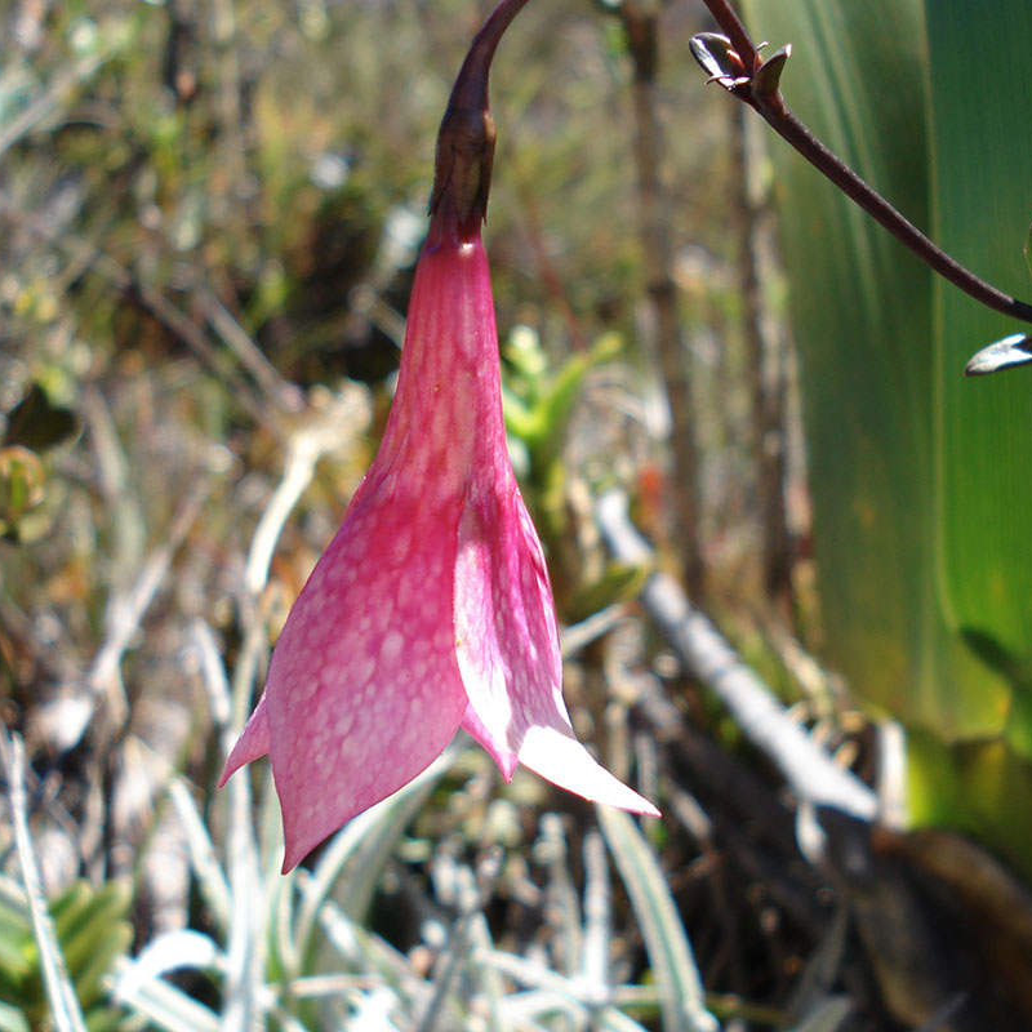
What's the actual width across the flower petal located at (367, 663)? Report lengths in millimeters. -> 19 mm.
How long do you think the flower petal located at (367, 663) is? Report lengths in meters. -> 0.040 m.
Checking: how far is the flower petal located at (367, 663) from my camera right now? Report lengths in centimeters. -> 13.1 cm.
